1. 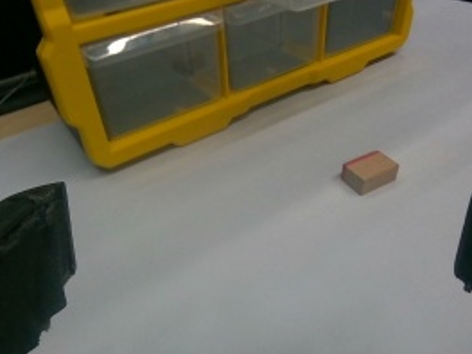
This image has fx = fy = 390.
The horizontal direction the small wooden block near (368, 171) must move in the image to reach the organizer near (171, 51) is left.
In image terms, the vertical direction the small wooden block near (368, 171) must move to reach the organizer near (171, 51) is up.
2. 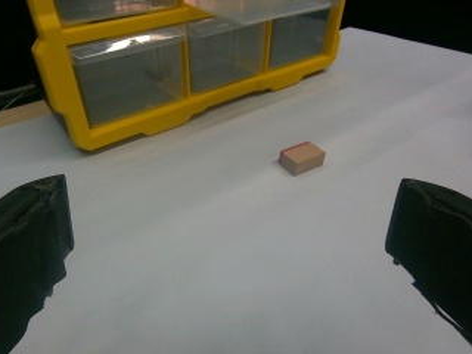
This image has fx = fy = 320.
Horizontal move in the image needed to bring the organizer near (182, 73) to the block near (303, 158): right.
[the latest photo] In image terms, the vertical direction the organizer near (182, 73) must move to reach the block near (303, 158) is down.
